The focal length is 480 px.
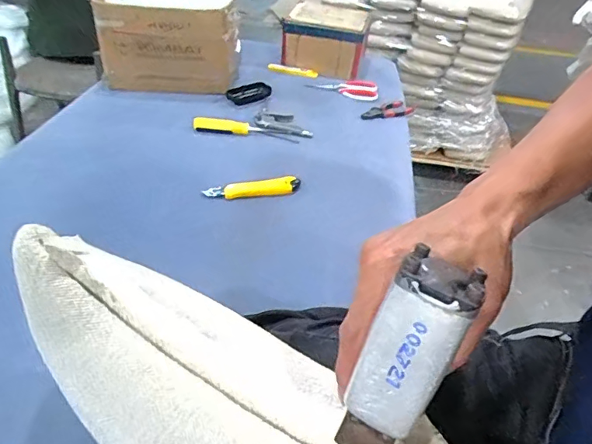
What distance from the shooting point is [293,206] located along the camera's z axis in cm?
86.9

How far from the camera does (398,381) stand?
0.238m

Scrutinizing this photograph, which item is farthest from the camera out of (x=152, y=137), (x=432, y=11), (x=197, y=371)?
(x=432, y=11)

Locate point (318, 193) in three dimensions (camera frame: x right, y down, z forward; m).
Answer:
(0.043, -0.053, 0.909)

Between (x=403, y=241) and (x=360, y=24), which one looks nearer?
(x=403, y=241)

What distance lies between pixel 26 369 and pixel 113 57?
2.650ft

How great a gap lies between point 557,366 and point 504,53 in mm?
1853

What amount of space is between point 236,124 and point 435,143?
59.44 inches

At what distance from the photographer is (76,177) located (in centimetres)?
89.9

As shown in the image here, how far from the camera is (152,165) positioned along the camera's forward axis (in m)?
0.921

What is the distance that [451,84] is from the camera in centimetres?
212.6

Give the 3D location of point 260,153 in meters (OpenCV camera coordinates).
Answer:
(-0.071, -0.138, 0.968)

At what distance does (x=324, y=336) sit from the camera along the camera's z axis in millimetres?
442

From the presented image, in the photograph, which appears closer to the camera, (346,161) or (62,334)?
(62,334)

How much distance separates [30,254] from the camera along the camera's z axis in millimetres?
385

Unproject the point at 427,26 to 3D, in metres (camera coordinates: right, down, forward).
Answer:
(0.524, -0.779, 1.938)

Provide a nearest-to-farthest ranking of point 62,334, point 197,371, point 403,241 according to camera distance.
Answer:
1. point 403,241
2. point 197,371
3. point 62,334

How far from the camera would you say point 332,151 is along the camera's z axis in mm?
1019

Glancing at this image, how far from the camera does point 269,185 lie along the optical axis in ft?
2.800

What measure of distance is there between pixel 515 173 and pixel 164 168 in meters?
0.732

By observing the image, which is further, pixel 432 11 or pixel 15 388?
pixel 432 11

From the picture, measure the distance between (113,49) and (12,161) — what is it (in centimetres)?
36.7

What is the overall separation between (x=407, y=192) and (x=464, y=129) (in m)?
1.458
